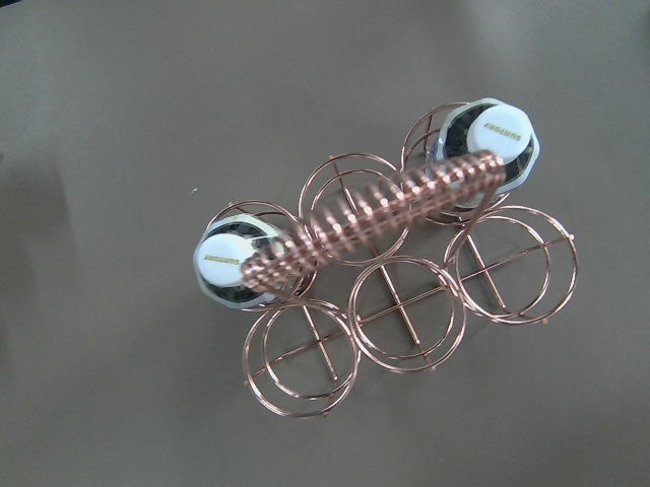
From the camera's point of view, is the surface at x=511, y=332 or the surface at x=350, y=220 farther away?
surface at x=511, y=332

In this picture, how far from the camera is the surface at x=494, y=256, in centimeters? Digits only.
45.8

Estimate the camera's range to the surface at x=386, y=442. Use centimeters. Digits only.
45.6

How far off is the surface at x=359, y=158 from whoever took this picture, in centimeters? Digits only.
47.8

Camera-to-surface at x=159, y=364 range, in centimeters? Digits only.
48.6

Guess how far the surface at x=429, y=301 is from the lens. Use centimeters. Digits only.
46.1

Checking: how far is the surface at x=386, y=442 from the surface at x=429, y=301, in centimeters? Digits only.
14.2

